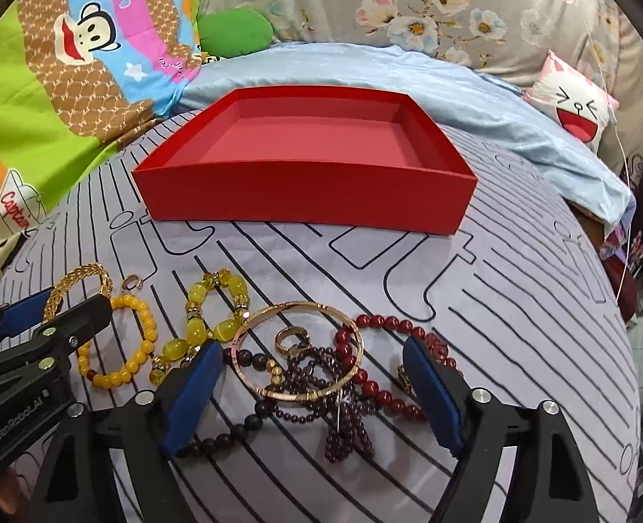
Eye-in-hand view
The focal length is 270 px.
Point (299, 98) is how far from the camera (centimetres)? 31.4 centimetres
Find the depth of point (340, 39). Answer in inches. 35.2 inches
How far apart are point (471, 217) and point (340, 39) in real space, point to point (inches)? 46.1 inches
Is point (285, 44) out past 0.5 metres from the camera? yes
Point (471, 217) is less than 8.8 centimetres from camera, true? no
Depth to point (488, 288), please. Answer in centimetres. 15.4 centimetres
